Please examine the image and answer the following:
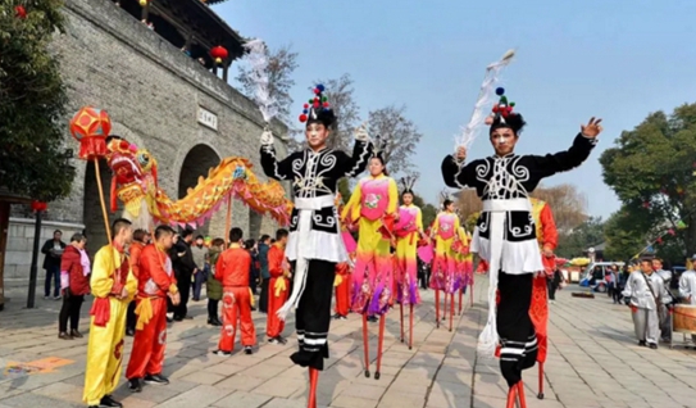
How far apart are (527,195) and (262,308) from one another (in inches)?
314

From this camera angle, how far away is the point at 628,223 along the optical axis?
2936 centimetres

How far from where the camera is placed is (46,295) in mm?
11174

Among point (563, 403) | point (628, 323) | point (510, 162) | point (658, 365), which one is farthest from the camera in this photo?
point (628, 323)

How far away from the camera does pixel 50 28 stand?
756cm

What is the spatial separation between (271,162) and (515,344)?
94.8 inches

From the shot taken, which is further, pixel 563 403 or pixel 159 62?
pixel 159 62

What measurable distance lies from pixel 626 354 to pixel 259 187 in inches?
249

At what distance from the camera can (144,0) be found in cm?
1778

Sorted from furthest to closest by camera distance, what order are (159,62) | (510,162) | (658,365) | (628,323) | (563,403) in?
1. (159,62)
2. (628,323)
3. (658,365)
4. (563,403)
5. (510,162)

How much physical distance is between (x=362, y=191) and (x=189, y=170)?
17237 mm

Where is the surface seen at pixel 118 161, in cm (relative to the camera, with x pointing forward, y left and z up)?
(496, 231, 43)

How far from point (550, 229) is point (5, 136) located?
7311 millimetres

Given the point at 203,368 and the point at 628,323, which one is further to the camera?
the point at 628,323

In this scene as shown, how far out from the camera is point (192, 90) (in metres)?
19.0

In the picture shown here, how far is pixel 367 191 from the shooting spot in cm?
573

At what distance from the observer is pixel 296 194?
4004mm

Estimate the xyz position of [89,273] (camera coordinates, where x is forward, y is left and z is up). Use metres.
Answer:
(7.56, 3.97, -1.07)

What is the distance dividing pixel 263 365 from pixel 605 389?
378 centimetres

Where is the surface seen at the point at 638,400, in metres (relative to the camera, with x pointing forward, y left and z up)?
(4.99, -2.88, -1.95)

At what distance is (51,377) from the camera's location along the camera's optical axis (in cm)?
479

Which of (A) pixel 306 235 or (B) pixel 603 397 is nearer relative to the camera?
(A) pixel 306 235

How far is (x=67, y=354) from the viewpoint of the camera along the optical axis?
580 cm
